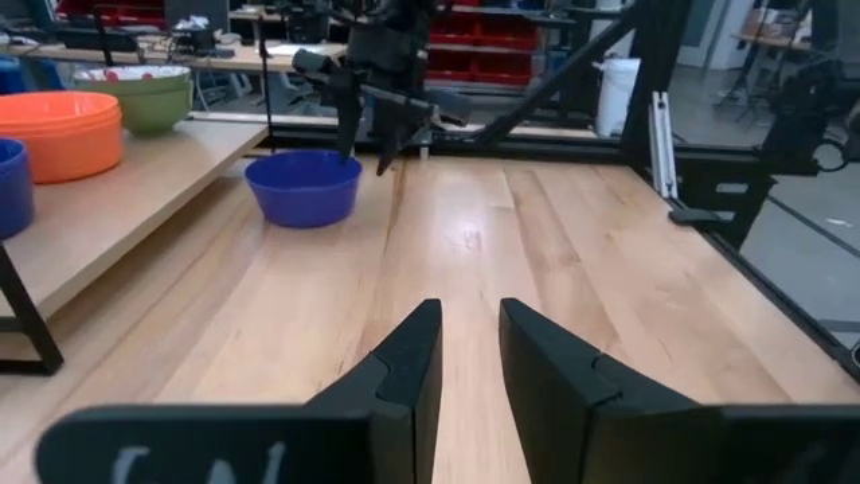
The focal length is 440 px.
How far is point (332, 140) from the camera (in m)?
0.644
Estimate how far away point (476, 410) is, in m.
0.260
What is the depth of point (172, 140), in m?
0.520
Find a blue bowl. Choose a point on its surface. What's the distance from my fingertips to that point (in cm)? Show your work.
Where the fingertips would meet: pixel (474, 323), depth ≈ 11.0 cm
Blue bowl: pixel (315, 202), depth ≈ 42.1 cm
Forward = object depth - fingertip depth = 42.1 - 11.0 = 31.1 cm
Right of the fingertips ≈ -12.5 cm
Down from the fingertips ≈ -6.3 cm
Straight-line distance = sqrt(forward^2 + right^2 + down^2) = sqrt(31.1^2 + (-12.5)^2 + (-6.3)^2) = 34.1 cm
